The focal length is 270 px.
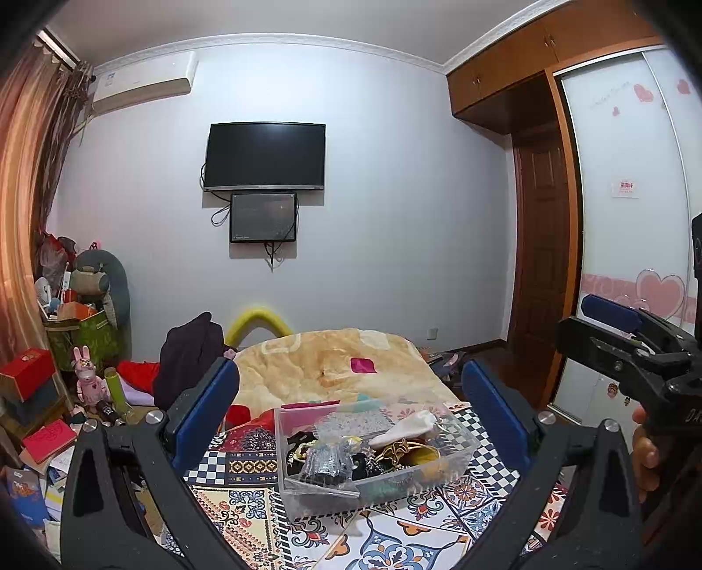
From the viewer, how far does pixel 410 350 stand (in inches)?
40.46

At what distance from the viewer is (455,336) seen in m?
2.13

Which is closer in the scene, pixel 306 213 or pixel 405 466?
pixel 405 466

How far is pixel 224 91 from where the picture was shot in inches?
51.43

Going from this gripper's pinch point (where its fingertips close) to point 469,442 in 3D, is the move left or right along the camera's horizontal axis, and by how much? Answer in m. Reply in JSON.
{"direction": "right", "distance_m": 0.161}

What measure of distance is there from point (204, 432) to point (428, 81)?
8.140 feet

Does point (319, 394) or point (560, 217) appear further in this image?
point (560, 217)

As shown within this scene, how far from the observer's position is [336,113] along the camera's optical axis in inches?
61.40

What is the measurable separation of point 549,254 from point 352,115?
1.85 meters

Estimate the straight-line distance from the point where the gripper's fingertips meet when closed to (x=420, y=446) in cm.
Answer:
26.9

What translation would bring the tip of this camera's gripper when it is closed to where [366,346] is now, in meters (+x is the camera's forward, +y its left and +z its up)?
(0.843, -0.055, -0.198)

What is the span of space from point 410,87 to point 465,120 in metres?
0.56

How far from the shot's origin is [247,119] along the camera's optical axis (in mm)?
1397

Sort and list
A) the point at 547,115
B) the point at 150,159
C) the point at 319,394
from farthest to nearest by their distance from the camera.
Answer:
the point at 547,115 → the point at 150,159 → the point at 319,394

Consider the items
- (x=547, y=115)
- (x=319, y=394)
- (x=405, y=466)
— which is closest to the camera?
(x=405, y=466)

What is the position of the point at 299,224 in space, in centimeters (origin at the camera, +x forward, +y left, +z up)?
(161.5, 31.9, 35.8)

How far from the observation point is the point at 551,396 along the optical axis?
114.4 cm

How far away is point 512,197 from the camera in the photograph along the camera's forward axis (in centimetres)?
208.3

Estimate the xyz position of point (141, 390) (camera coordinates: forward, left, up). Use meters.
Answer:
(0.779, 0.848, -0.436)

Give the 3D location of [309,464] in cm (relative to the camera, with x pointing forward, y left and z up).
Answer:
(24.1, 4.6, -19.6)

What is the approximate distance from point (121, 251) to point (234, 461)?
1.68m

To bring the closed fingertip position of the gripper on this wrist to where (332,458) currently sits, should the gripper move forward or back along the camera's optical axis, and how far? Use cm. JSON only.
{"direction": "forward", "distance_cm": 11.6}

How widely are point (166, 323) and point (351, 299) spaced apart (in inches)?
49.25

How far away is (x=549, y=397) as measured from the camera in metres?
1.15

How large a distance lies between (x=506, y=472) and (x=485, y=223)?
2.13m

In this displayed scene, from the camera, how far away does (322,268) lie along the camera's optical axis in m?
1.70

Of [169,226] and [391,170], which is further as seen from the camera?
[391,170]
